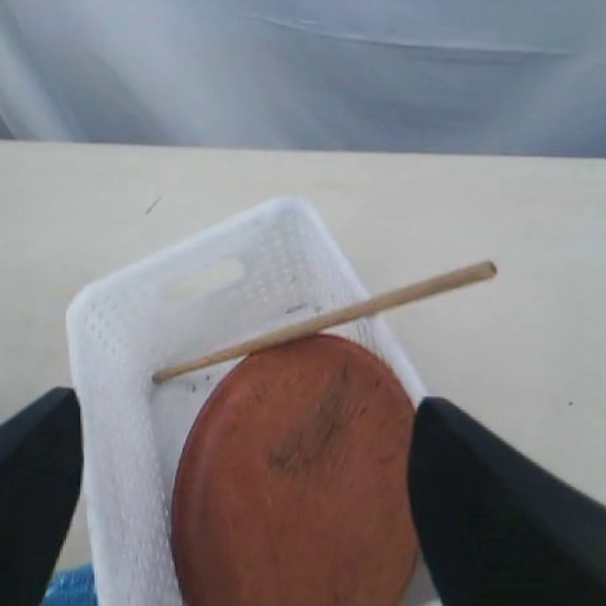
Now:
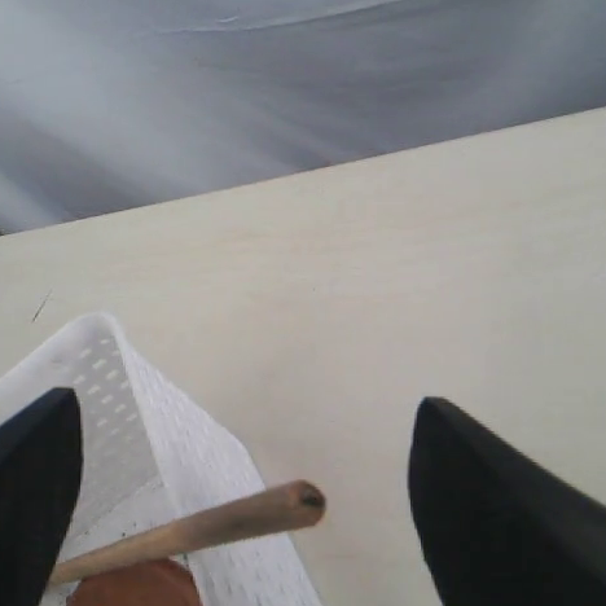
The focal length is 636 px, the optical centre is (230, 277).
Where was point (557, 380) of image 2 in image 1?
[543, 300]
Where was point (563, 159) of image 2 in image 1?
[566, 183]
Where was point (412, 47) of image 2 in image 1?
[442, 85]
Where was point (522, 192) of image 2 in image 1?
[538, 196]
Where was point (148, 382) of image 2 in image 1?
[333, 240]
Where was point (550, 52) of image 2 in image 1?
[541, 118]
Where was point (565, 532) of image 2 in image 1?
on the gripper
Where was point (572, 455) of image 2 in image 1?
[546, 338]
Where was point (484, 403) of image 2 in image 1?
[498, 307]
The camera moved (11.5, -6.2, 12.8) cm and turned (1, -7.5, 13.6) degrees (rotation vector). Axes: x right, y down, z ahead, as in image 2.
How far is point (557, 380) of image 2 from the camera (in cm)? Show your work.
Same point in image 1: (543, 300)
Lens distortion: small
Without the rotation = (543, 300) rotated by (-1, 7.5, -13.6) degrees = (651, 223)
Shift in y = 223 − 380 = -157 px
Pixels from centre = 223 − 277 = -54 px
Depth = (focal length × move down − pixels from centre × move ahead) / shift = (636 × (-6.2) − (-54) × 12.8) / (-157) = (-3943.2 − (-691.2)) / (-157) = -3252 / (-157) = 20.7 cm
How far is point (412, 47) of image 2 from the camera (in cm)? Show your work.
Same point in image 1: (442, 85)
Lens distortion: small
Without the rotation = (442, 85) rotated by (-1, 7.5, -13.6) degrees = (483, 31)
Shift in x = 483 − 412 = 71 px
Pixels from centre = 483 − 230 = 253 px
Depth = (focal length × move right − pixels from centre × move ahead) / shift = (636 × 11.5 − 253 × 12.8) / 71 = (7314 − 3238.4) / 71 = 4075.6 / 71 = 57.4 cm
